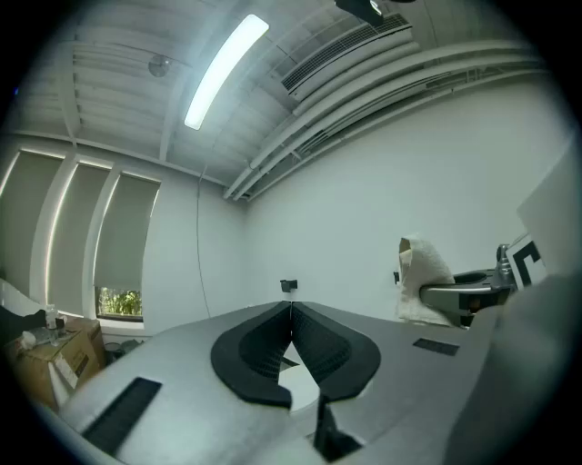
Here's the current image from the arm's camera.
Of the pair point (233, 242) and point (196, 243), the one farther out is point (233, 242).
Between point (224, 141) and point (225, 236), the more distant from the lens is point (225, 236).
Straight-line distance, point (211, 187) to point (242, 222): 2.9 feet.
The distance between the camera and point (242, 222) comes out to 8.5 feet.
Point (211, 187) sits 7.5 feet from the camera.
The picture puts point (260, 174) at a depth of 6.3 feet.
